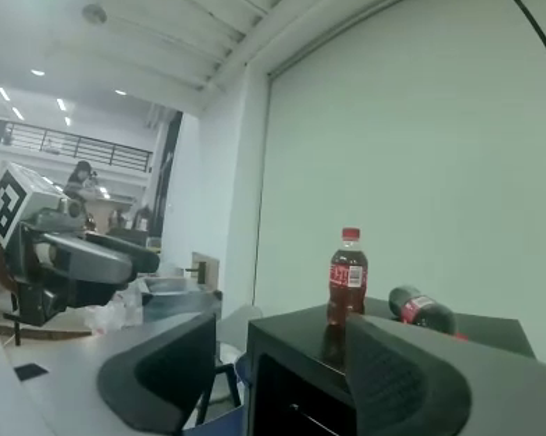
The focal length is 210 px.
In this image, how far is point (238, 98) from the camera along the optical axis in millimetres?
1576

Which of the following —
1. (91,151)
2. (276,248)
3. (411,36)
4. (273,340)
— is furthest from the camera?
(91,151)

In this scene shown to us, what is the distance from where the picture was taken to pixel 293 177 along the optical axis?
1.30m

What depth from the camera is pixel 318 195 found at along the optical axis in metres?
1.12

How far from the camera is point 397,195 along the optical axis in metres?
0.79

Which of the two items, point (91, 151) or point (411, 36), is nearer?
point (411, 36)

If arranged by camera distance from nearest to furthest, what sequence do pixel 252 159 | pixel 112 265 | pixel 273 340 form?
pixel 112 265 < pixel 273 340 < pixel 252 159

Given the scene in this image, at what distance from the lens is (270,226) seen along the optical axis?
4.654 feet

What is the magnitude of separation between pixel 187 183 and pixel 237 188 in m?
1.19

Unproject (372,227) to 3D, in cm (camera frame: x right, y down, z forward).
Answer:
(43.3, 4.4, 86.3)

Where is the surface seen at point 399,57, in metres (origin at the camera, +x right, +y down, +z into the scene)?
(0.616, -0.786, 0.782)

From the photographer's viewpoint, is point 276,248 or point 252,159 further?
point 252,159

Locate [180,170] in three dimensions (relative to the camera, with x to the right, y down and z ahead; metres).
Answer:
(-1.280, -0.647, 2.744)

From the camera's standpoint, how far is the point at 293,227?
1250 millimetres

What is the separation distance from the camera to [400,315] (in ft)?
0.99

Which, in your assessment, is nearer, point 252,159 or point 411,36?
point 411,36

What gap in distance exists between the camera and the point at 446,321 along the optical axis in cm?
18.9

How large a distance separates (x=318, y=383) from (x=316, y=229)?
0.94 m

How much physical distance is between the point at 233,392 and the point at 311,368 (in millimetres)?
886

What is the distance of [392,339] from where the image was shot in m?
0.06

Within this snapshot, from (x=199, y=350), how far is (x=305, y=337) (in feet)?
0.76

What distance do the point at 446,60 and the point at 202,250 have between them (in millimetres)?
1975

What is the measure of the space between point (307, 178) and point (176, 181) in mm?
2306
